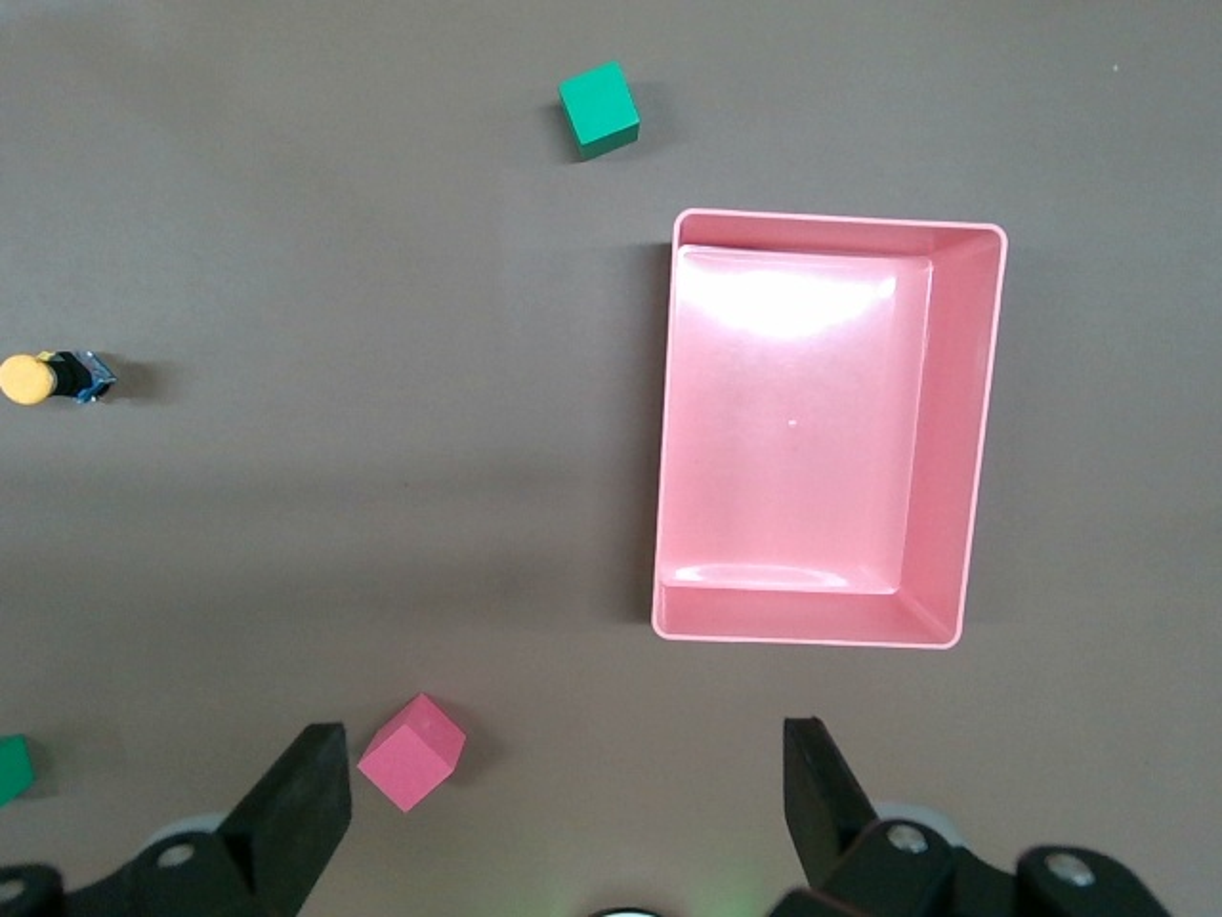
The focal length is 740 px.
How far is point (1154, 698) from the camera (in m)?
0.685
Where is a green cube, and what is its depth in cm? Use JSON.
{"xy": [596, 96], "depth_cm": 55.7}
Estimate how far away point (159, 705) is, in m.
0.685
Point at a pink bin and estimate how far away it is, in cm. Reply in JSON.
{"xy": [829, 352], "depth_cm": 63.4}
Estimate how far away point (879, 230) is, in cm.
54.9
